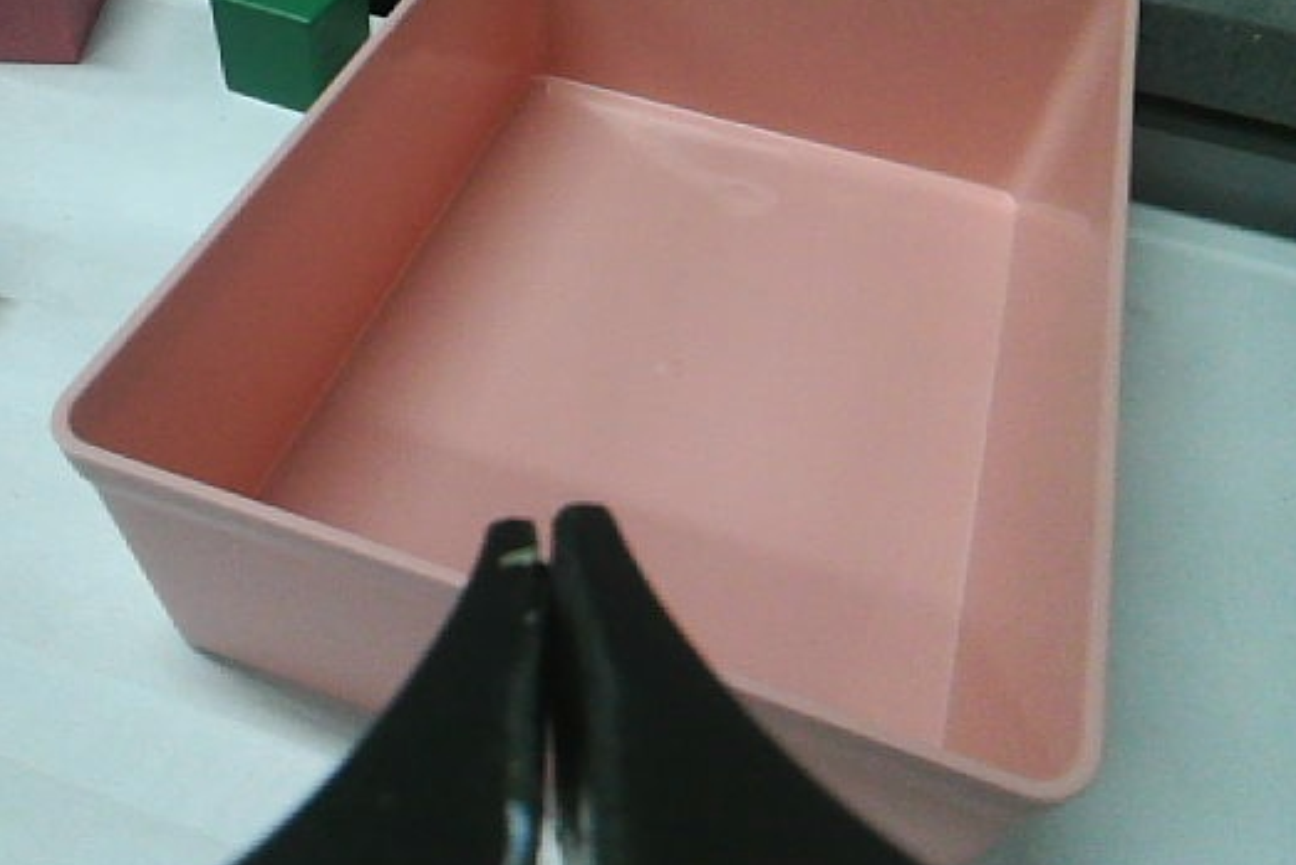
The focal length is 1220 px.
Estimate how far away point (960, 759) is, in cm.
24.0
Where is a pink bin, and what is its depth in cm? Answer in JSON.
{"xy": [702, 216], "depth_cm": 49.4}
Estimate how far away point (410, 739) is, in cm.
7.6
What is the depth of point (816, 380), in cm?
43.6
